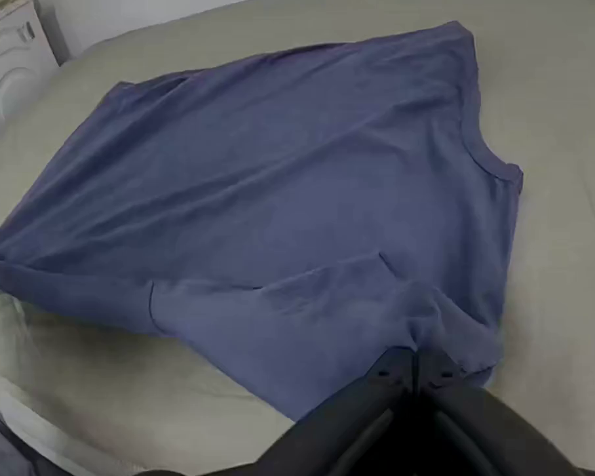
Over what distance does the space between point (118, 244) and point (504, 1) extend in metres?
0.704

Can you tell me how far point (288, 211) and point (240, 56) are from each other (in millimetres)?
418

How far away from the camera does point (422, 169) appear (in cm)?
27.6

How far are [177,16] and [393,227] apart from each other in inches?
52.33

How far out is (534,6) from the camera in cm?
46.4

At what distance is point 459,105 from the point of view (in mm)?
311

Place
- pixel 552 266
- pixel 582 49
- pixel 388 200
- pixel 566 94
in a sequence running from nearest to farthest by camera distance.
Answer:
pixel 552 266, pixel 388 200, pixel 566 94, pixel 582 49

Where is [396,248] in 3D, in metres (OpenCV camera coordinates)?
(0.064, 0.007, 0.238)

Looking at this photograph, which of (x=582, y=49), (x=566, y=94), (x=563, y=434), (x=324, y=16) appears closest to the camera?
(x=563, y=434)

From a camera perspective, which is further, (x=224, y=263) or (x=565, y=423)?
(x=224, y=263)

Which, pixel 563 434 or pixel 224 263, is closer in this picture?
pixel 563 434

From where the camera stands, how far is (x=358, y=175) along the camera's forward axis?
0.936 ft

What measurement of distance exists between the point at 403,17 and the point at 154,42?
72.7 cm

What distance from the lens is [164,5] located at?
3.817 ft

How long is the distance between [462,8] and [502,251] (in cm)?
52.2

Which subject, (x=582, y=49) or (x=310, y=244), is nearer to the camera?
(x=310, y=244)

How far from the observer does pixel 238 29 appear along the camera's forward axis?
744 millimetres

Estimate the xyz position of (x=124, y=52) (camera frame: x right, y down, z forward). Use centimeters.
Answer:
(-56.0, -51.4, 98.2)

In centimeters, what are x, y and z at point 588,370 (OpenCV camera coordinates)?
(15.5, 8.3, 15.7)

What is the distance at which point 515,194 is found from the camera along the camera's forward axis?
0.781ft

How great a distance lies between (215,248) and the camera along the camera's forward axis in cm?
27.8

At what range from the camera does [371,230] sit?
25.0 centimetres

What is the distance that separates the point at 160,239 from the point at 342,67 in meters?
0.259
